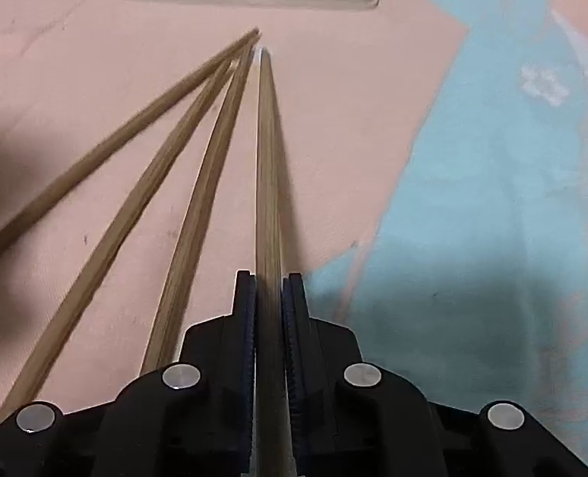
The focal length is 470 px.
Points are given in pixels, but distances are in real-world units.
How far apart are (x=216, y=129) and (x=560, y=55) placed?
9.15 inches

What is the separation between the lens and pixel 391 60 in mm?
247

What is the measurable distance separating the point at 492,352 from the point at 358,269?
5.6 centimetres

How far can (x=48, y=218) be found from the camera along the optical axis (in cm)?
17.5

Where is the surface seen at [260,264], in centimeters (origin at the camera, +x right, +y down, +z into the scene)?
(-1.1, 0.9, 16.0)

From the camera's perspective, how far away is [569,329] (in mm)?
146

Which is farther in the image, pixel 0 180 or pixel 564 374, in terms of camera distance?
pixel 0 180

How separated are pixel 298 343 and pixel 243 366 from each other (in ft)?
0.044

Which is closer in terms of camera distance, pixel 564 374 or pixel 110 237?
pixel 564 374

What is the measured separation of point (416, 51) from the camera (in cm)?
25.5

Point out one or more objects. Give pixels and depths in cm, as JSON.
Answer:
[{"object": "towel", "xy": [104, 198], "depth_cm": 18.3}]

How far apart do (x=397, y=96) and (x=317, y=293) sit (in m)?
0.120

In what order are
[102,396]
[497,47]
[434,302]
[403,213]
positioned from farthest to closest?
[497,47], [403,213], [434,302], [102,396]

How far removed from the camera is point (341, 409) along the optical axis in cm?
7.8

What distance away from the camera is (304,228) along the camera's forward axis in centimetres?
17.6

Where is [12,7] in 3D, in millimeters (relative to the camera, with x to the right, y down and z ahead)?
(-233, -184, 300)

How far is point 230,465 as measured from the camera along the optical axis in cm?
6.9

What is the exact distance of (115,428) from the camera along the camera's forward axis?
65 mm
